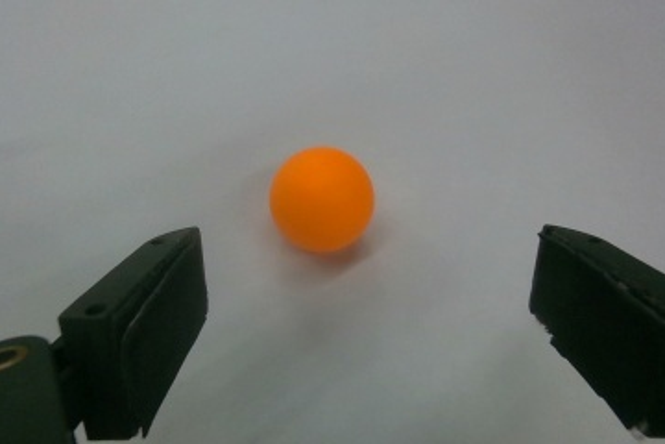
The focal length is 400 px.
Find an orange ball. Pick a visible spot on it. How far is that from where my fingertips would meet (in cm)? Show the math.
Where the fingertips would meet: pixel (365, 245), depth ≈ 11.2 cm
Orange ball: pixel (322, 195), depth ≈ 13.8 cm
Ahead = object depth - fingertip depth = 13.8 - 11.2 = 2.6 cm
Right of the fingertips ≈ -1.2 cm
Down from the fingertips ≈ -1.6 cm
Total distance = sqrt(ahead^2 + right^2 + down^2) = sqrt(2.6^2 + (-1.2)^2 + (-1.6)^2) = 3.3 cm
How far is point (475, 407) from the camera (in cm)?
13.9
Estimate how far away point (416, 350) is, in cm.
14.7
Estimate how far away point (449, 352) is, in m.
0.15
